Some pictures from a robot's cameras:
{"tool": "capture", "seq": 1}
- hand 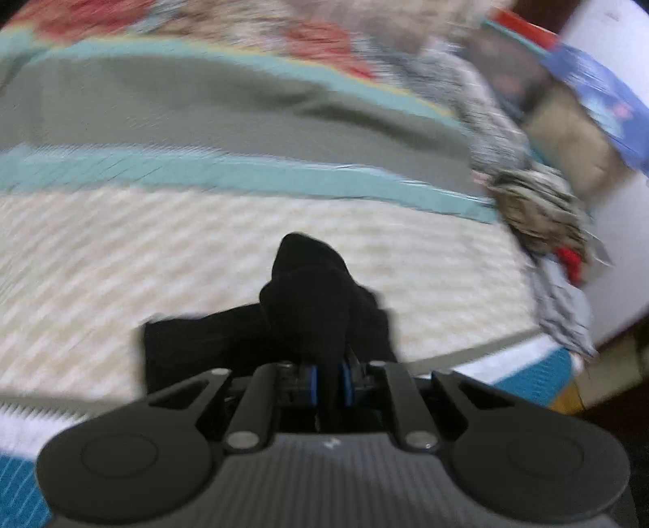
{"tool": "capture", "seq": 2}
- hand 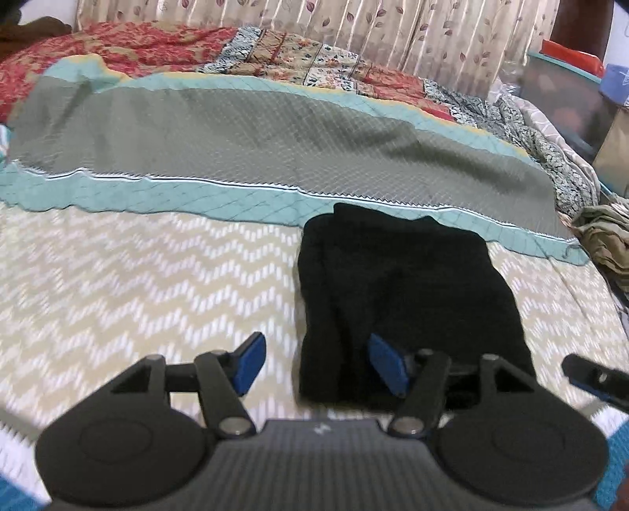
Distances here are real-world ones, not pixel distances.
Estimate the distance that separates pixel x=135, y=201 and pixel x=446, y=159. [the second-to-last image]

69.5 cm

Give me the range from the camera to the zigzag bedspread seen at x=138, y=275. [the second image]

23.4 cm

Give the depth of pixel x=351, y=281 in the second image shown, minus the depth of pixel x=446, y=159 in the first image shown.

-47.6 cm

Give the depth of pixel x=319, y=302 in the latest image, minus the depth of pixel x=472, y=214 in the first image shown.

-39.4 cm

